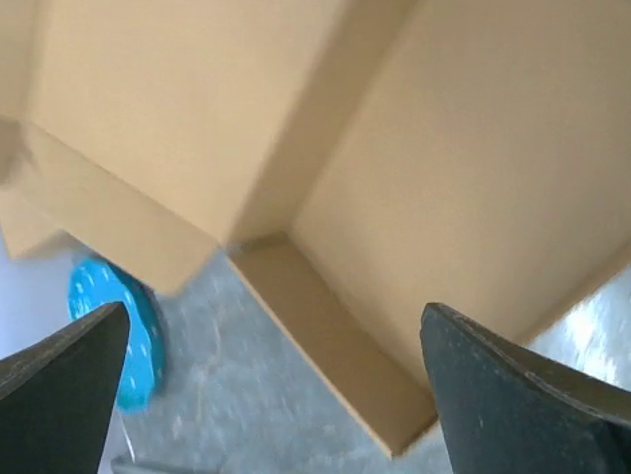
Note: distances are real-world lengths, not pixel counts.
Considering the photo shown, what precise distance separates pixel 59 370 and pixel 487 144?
0.276 meters

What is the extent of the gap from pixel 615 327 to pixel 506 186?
9.6cm

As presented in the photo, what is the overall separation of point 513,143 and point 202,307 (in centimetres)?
33.6

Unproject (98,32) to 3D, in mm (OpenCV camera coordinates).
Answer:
(-144, -135, 339)

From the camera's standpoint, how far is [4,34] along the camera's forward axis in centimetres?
34.1

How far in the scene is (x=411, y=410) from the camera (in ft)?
1.167

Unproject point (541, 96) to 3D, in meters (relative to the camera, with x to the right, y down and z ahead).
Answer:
(0.122, -0.076, 0.294)

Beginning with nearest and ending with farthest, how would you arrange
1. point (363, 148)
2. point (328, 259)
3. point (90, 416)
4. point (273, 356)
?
point (90, 416) < point (363, 148) < point (328, 259) < point (273, 356)

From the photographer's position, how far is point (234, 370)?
0.509 meters

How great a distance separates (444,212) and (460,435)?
0.235 metres

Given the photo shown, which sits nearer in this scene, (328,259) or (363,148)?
(363,148)

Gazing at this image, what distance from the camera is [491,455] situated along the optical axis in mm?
103

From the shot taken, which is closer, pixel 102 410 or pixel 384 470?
pixel 102 410

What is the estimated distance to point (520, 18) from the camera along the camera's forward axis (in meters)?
0.294

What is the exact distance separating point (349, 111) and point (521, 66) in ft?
0.361

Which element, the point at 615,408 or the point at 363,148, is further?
the point at 363,148

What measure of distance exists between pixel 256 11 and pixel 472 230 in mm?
185

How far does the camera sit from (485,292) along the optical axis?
33.4 centimetres

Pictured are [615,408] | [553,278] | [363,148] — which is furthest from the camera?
[363,148]

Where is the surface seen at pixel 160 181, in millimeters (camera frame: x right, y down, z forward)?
(-113, -41, 379)

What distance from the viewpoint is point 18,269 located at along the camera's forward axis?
0.705 meters

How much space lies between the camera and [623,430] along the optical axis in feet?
0.216

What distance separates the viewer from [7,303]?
2.246 ft
